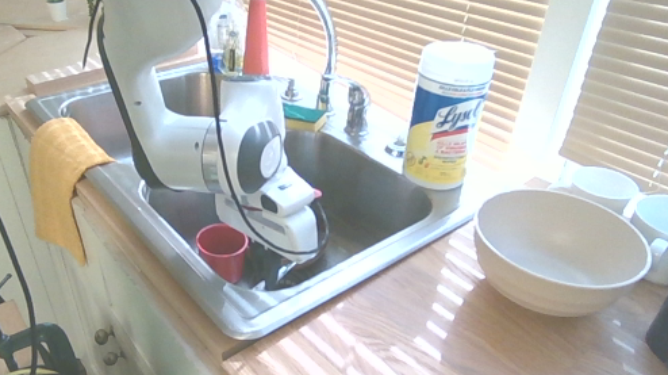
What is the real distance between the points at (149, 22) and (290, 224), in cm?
34.3
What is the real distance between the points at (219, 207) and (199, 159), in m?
0.238
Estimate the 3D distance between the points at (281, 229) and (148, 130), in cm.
23.8
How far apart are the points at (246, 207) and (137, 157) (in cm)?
18.7
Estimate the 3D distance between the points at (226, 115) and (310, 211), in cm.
18.6
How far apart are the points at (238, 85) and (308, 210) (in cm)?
19.6
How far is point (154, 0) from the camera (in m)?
0.446
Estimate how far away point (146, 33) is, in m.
0.477
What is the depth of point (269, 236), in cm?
78.6
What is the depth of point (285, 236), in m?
0.754
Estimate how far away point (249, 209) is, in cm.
77.6
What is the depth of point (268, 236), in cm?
78.8
